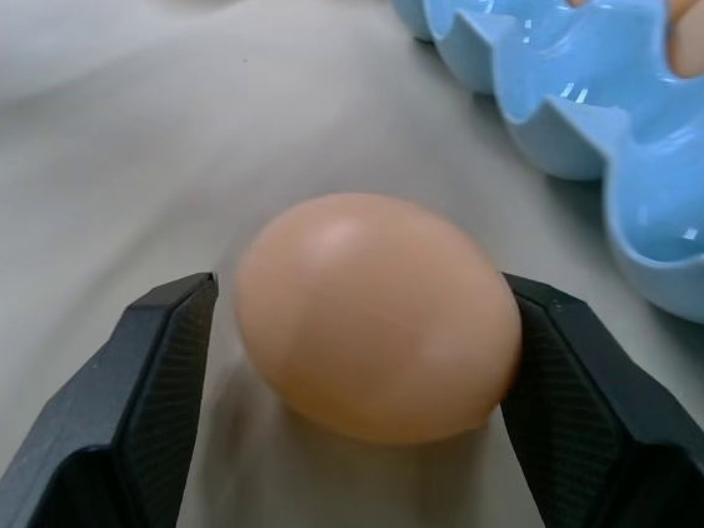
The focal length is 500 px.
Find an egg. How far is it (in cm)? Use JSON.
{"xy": [379, 318], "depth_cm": 7.1}
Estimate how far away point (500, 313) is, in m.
0.074
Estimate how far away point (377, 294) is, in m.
0.072
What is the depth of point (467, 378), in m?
0.070
